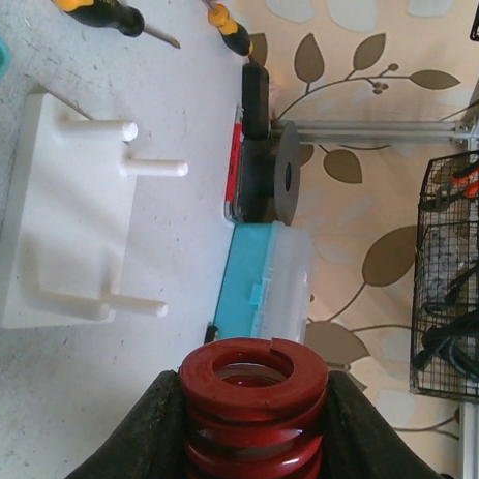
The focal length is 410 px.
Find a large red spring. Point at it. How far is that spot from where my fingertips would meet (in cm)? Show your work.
Where the fingertips would meet: at (257, 395), depth: about 9.5 cm
Large red spring: at (256, 392), depth: about 7.8 cm
Forward = object depth - fingertip depth = 7.8 - 9.5 = -1.7 cm
Right of the fingertips: about 0.0 cm
Down from the fingertips: about -0.7 cm
Straight-line distance = sqrt(forward^2 + right^2 + down^2) = sqrt((-1.7)^2 + 0.0^2 + (-0.7)^2) = 1.8 cm
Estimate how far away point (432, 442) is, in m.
0.650
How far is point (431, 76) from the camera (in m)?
0.692
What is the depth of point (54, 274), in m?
0.293
